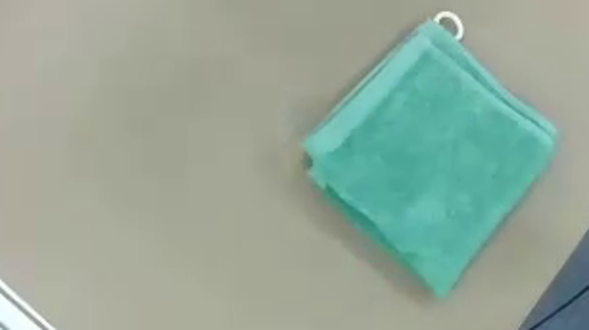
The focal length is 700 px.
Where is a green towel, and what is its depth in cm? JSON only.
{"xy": [430, 150], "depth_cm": 59.2}
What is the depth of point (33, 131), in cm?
56.0
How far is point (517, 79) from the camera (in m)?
0.639
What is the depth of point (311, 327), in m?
0.586
